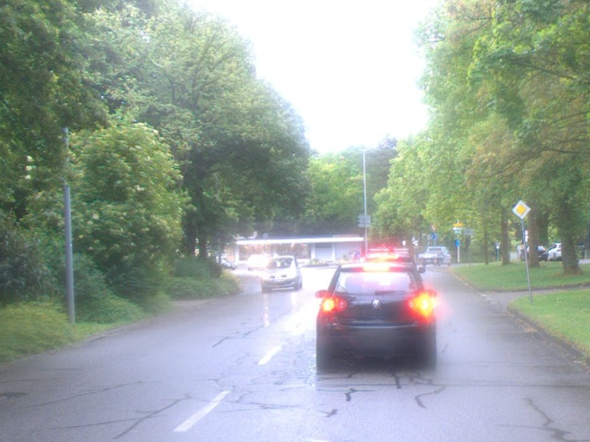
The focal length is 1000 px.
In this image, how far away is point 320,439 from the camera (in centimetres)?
855

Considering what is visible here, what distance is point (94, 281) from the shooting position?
2833 centimetres

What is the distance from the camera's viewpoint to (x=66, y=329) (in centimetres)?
2184

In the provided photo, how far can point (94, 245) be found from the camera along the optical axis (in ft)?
95.6

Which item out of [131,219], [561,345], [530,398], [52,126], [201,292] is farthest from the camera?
[201,292]

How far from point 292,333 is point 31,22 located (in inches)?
322

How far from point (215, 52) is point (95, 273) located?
17.1 metres

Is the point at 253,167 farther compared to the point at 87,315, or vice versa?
the point at 253,167

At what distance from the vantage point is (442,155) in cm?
5476

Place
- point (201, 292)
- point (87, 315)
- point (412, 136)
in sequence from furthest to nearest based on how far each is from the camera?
point (412, 136) > point (201, 292) > point (87, 315)

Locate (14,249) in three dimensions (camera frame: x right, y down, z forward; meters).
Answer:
(-6.32, 0.64, 23.70)

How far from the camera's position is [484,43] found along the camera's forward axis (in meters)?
19.6

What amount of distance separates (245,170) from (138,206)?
22609mm

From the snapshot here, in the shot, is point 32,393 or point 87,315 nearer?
point 32,393

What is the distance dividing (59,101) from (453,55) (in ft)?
85.4

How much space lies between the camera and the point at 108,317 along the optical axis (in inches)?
1084

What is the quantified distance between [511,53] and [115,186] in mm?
15209

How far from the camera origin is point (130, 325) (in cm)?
2658

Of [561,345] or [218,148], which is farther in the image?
[218,148]

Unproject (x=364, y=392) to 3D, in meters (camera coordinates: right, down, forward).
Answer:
(0.81, 1.91, 11.63)

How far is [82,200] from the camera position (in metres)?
29.2

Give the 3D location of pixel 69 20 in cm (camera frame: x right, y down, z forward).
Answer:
(-367, -312, 1718)

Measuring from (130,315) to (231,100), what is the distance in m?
14.6
